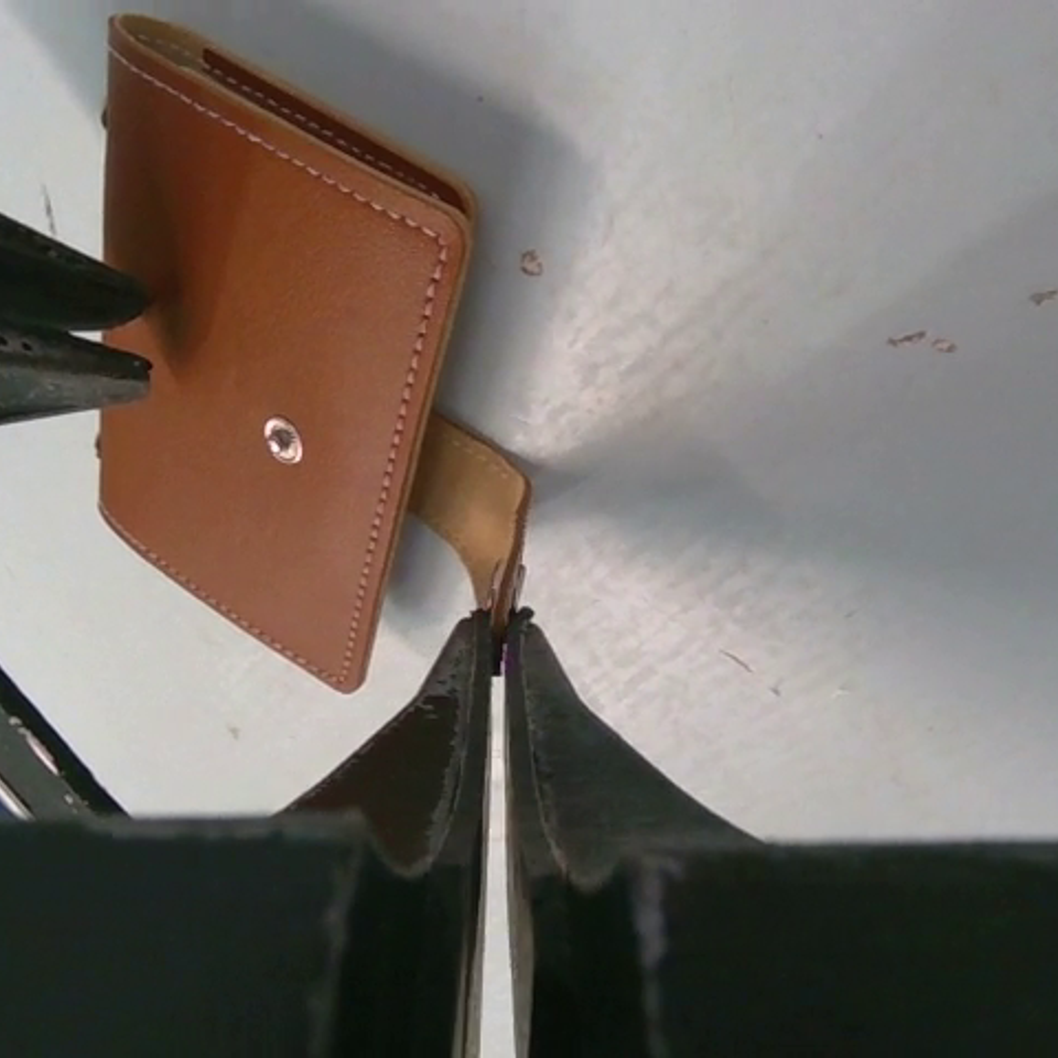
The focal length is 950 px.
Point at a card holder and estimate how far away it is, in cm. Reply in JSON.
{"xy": [289, 232], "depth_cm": 14.7}
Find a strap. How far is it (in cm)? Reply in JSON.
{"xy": [470, 494], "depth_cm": 17.1}
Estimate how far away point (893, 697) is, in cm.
15.0
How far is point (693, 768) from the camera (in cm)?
17.8
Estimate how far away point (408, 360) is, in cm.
14.5
